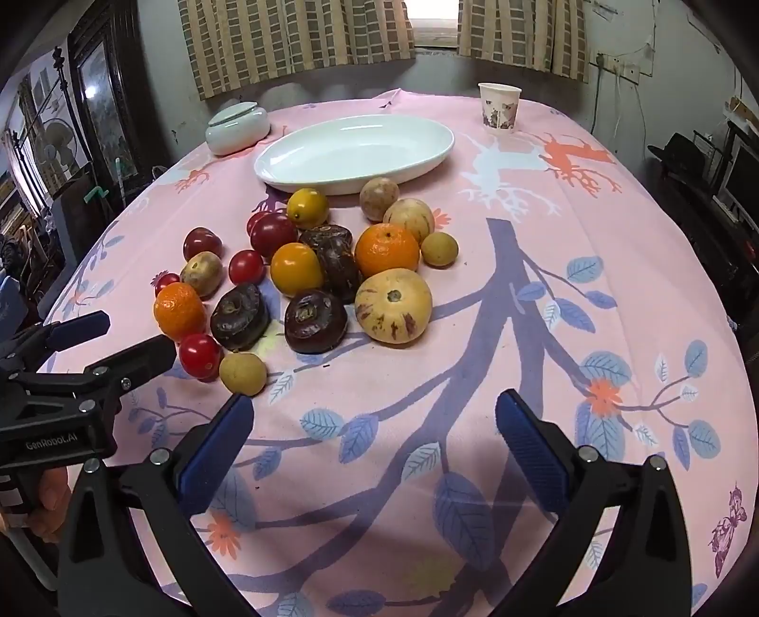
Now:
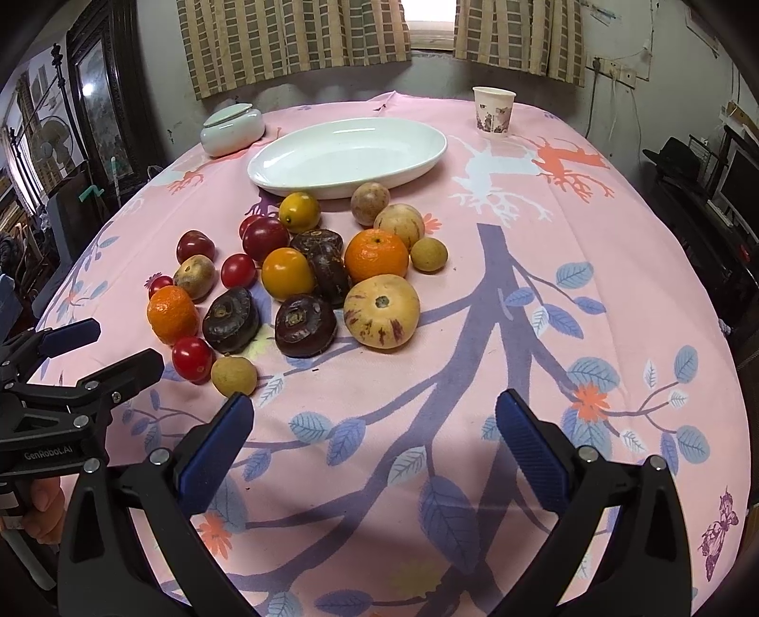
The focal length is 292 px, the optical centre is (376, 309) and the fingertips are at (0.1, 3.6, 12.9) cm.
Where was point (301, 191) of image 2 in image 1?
[310, 186]
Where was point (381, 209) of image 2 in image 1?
[390, 203]
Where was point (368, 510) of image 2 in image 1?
[381, 508]
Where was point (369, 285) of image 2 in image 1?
[381, 280]
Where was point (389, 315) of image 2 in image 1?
[401, 309]
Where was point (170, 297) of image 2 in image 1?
[177, 294]
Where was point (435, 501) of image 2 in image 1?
[450, 498]
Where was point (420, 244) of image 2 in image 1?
[430, 238]
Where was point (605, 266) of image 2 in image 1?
[614, 260]
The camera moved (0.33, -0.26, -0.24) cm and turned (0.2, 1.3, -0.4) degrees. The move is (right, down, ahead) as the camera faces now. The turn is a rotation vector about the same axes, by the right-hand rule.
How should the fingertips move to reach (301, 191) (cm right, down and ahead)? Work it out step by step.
In image 1: (310, 186)
Lens distortion: small
Corrected for the turn = (310, 186) rotated by (-0.2, -1.3, 0.4) degrees = (304, 186)
Parallax in y = 186 - 191 = -5 px, too small to triangulate
Depth ≈ 25.5 cm
Right of the camera ≈ -7.0 cm
Down from the camera ≈ -11.3 cm
Offset = (right, down, depth) - fingertips = (-7.0, -11.3, 25.5) - (0.1, 3.6, 12.9) = (-7.1, -14.9, 12.6) cm
Would the fingertips close on that exact spot? no
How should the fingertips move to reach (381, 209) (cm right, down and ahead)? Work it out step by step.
In image 1: (390, 203)
Lens distortion: small
Corrected for the turn = (390, 203) rotated by (-0.2, -1.3, 0.4) degrees = (384, 204)
Parallax in y = 204 - 209 = -5 px, too small to triangulate
Depth ≈ 24.0 cm
Right of the camera ≈ 0.4 cm
Down from the camera ≈ -8.6 cm
Offset = (right, down, depth) - fingertips = (0.4, -8.6, 24.0) - (0.1, 3.6, 12.9) = (0.3, -12.2, 11.1) cm
Would the fingertips close on that exact spot? no
